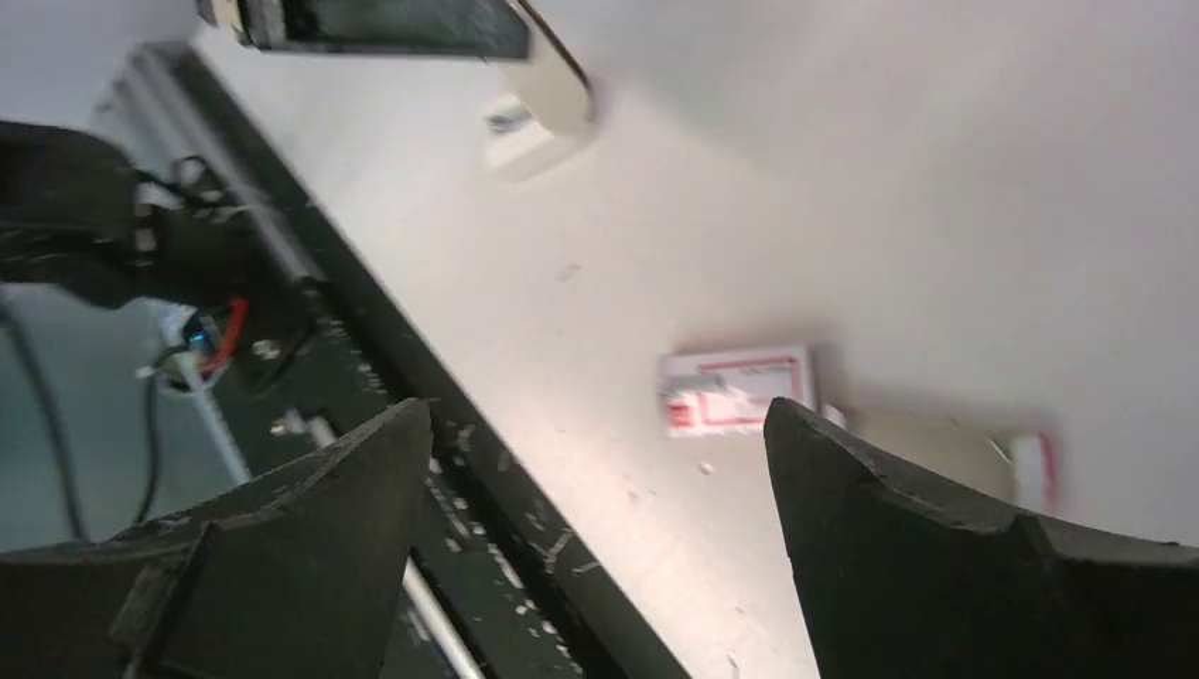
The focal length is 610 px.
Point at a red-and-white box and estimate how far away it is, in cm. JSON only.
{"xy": [721, 388], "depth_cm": 26.4}
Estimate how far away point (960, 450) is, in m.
0.234
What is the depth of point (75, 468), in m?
0.493
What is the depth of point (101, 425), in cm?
48.9
